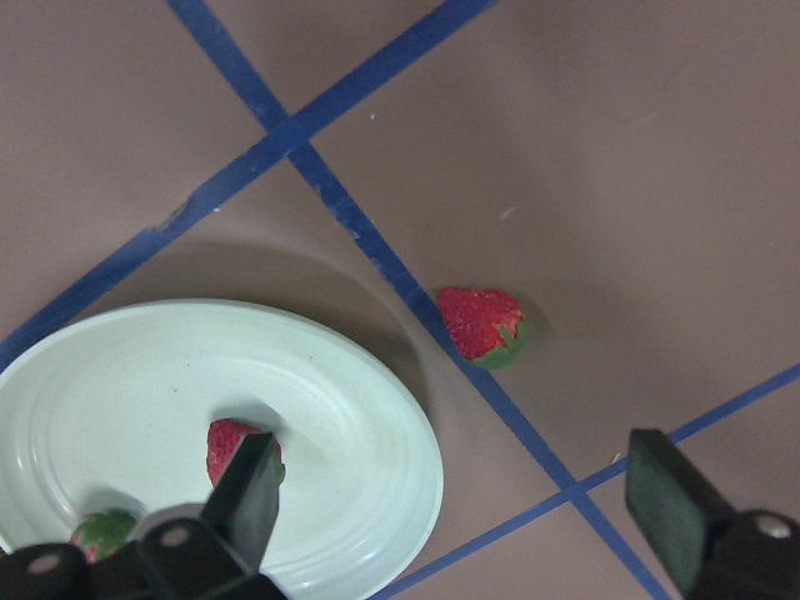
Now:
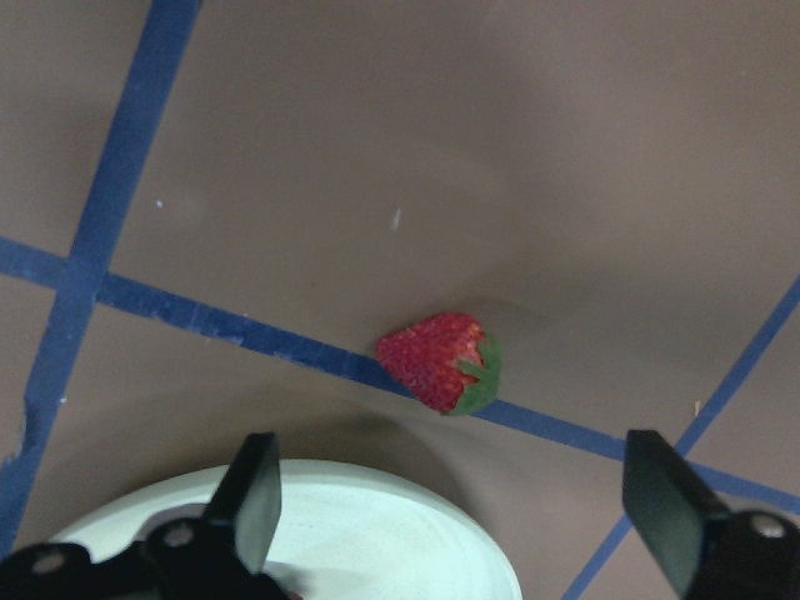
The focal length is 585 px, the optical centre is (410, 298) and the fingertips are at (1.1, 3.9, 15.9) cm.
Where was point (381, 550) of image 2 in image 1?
[349, 443]
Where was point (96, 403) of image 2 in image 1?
[236, 224]
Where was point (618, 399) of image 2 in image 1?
[566, 421]
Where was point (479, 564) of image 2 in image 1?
[411, 488]
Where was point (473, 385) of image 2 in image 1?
[501, 348]
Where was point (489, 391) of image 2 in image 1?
[508, 358]
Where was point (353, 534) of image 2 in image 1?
[339, 419]
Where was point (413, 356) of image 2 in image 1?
[469, 309]
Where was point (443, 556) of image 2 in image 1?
[387, 472]
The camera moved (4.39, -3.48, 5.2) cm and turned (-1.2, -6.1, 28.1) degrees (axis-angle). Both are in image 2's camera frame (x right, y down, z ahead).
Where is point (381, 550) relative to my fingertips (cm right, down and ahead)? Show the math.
Same point in image 1: (349, 443)
Lens distortion: small
Without the rotation = (349, 443) rotated by (1.2, 6.1, -28.1) degrees = (481, 427)
Parallax in y = 427 - 550 = -123 px
Pixels from centre = 427 - 298 = 129 px
Depth = (focal length · move down - pixels from centre · move ahead) / parallax = (585 · (-3.48) - 129 · 5.2) / (-123) = (-2035.8 - 670.8) / (-123) = -2706.6 / (-123) = 22.0 cm
Right of the camera = (x - centre x) · depth / focal length = (381 - 410) · 22.0 / 585 = -1.1 cm
Down from the camera = (y - centre y) · depth / focal length = (550 - 298) · 22.0 / 585 = 9.5 cm
From the fingertips = (right, down, depth) - fingertips = (-1.1, 9.5, 22.0) - (1.1, 3.9, 15.9) = (-2.2, 5.6, 6.1) cm
Between the fingers? no
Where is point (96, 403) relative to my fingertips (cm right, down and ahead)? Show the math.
Same point in image 1: (236, 224)
Lens distortion: small
Without the rotation = (236, 224) rotated by (1.2, 6.1, -28.1) degrees = (283, 288)
Parallax in x = 283 - 96 = 187 px
Pixels from centre = 283 - 410 = -127 px
Depth = (focal length · move right - pixels from centre · move ahead) / parallax = (585 · 4.39 - (-127) · 5.2) / 187 = (2568.15 - (-660.4)) / 187 = 3228.55 / 187 = 17.3 cm
Right of the camera = (x - centre x) · depth / focal length = (96 - 410) · 17.3 / 585 = -9.3 cm
Down from the camera = (y - centre y) · depth / focal length = (403 - 298) · 17.3 / 585 = 3.1 cm
From the fingertips = (right, down, depth) - fingertips = (-9.3, 3.1, 17.3) - (1.1, 3.9, 15.9) = (-10.4, -0.8, 1.4) cm
Between the fingers? no
